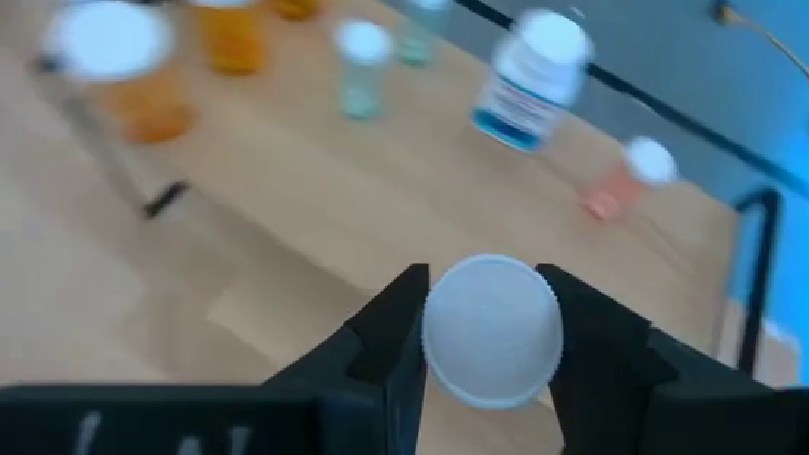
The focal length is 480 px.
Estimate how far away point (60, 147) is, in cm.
40.9
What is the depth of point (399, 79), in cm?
33.5
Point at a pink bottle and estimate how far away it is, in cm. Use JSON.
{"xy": [644, 172], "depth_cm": 26.9}
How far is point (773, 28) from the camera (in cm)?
202.5
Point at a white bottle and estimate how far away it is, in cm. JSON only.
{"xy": [542, 53], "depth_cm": 26.8}
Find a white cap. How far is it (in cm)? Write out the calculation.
Position in the image: (491, 319)
Edge pixels: (492, 256), (492, 408)
Size in pixels = 408 - 256 = 152 px
Physical size ≈ 2.8 cm
Depth = focal length * physical size / size in pixels = 480 * 2.8 / 152 = 8.8 cm
